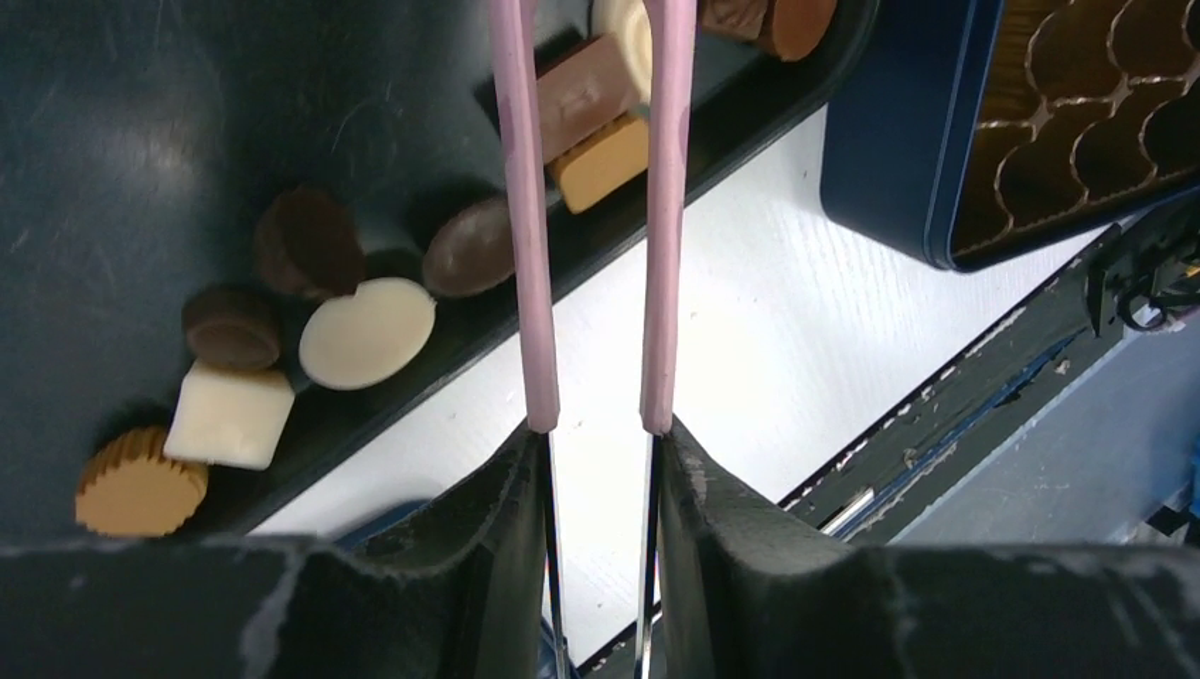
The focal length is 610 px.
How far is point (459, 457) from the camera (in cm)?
23.3
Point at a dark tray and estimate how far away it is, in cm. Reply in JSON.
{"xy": [193, 105], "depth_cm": 14.7}
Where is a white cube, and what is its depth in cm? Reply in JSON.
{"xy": [235, 403], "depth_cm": 16.8}
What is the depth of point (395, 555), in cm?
6.6
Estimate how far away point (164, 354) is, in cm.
17.0
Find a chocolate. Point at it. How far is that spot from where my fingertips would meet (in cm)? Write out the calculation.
Where the fingertips would meet: pixel (601, 418), depth ≈ 14.9 cm
Chocolate: pixel (310, 262), depth ≈ 15.3 cm
Ahead = object depth - fingertip depth = 15.3 - 14.9 = 0.4 cm
Right of the fingertips ≈ -7.3 cm
Down from the fingertips ≈ -3.9 cm
Straight-line distance = sqrt(ahead^2 + right^2 + down^2) = sqrt(0.4^2 + (-7.3)^2 + (-3.9)^2) = 8.3 cm
